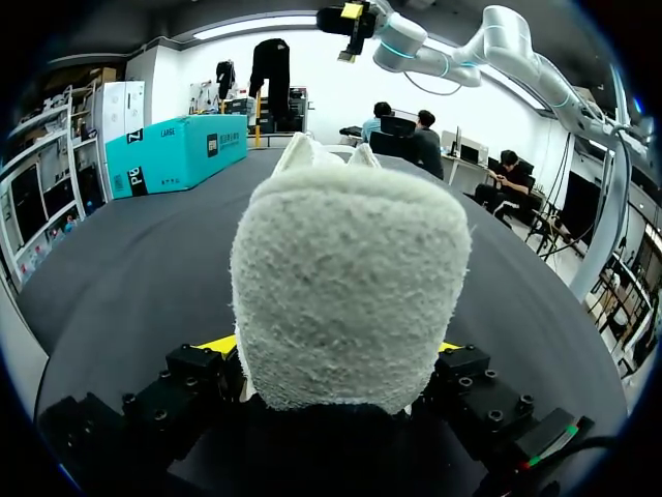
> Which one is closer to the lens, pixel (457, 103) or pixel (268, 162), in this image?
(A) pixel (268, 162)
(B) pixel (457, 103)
A
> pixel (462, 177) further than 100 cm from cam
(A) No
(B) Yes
B
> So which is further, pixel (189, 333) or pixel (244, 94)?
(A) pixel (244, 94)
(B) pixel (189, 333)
A
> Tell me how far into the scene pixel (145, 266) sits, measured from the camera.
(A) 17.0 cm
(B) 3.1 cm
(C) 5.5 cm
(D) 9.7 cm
A
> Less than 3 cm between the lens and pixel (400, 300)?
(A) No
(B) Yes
A
